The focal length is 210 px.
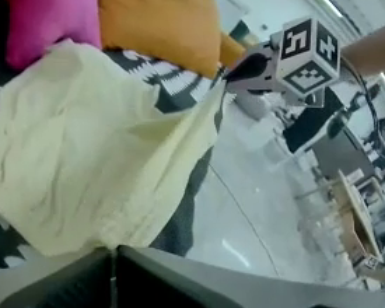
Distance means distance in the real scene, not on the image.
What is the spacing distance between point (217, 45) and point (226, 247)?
3.020ft

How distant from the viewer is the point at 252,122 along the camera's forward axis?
256.9 centimetres

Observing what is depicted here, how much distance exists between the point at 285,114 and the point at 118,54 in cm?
400.9

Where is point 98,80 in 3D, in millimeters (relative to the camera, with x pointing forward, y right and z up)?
(304, -144, 120)

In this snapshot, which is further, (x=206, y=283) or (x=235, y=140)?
(x=235, y=140)

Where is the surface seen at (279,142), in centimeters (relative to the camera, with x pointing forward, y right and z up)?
(286.7, 112.7, 14.6)

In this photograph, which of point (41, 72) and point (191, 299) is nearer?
point (191, 299)

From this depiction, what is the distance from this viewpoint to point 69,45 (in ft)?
0.94

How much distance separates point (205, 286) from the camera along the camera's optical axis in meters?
0.07

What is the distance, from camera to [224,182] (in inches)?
54.73

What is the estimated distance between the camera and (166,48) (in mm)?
596

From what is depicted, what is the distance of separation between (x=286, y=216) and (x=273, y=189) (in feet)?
0.79

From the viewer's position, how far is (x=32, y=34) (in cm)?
26.3

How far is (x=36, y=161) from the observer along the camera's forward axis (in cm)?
18.7

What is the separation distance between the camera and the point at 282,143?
2894mm

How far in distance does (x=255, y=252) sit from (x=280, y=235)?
1.359 ft

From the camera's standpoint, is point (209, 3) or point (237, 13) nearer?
point (209, 3)

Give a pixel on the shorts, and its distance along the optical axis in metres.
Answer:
[87, 159], 0.236 metres
